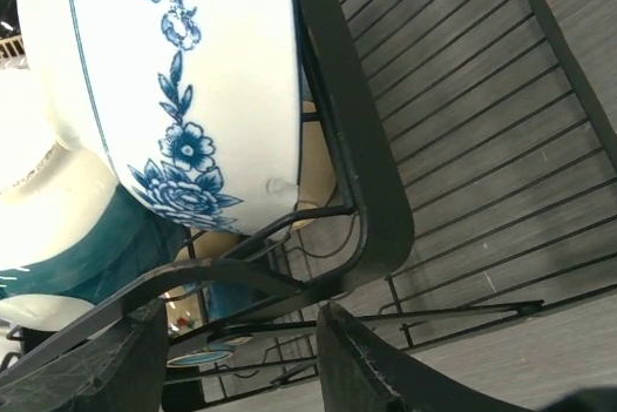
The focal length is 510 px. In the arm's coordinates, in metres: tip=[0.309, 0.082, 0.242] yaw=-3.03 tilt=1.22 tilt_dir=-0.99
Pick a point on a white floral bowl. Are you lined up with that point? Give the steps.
White floral bowl: at (194, 67)
Going straight down, the gripper lands at: (240, 310)
Offset right in the image ~ 0.039 m (measured in the arm's xy plane; from this camera angle, the point appears left of the landing spot)
Offset up in the image ~ 0.047 m
Image right, in the arm's axes = (cos(yaw), sin(yaw)) = (cos(-3.03), sin(-3.03)) = (-0.994, -0.111)
Image up, in the arm's axes = (-sin(yaw), cos(yaw)) = (0.111, -0.994)
Move = offset right * image right + offset up * image up = 0.039 * (-0.994, -0.111) + 0.047 * (0.111, -0.994) = (-0.034, -0.051) m
New position = tip + move = (0.309, 0.082) + (-0.034, -0.051) = (0.275, 0.031) m
Length of the move = sqrt((-0.034)**2 + (-0.051)**2) = 0.061 m
Lined up (within 0.02 m)? 0.061 >= 0.02, so no
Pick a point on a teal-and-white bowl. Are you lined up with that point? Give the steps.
Teal-and-white bowl: at (29, 231)
Going straight down, the gripper lands at: (240, 310)
Offset right in the image ~ -0.058 m
Offset up in the image ~ 0.027 m
Image right, in the arm's axes = (cos(yaw), sin(yaw)) = (cos(-3.03), sin(-3.03)) = (-0.994, -0.111)
Image up, in the arm's axes = (-sin(yaw), cos(yaw)) = (0.111, -0.994)
Move = offset right * image right + offset up * image up = -0.058 * (-0.994, -0.111) + 0.027 * (0.111, -0.994) = (0.061, -0.020) m
New position = tip + move = (0.309, 0.082) + (0.061, -0.020) = (0.370, 0.062) m
Length of the move = sqrt(0.061**2 + (-0.020)**2) = 0.064 m
Lined up (within 0.02 m)? 0.064 >= 0.02, so no
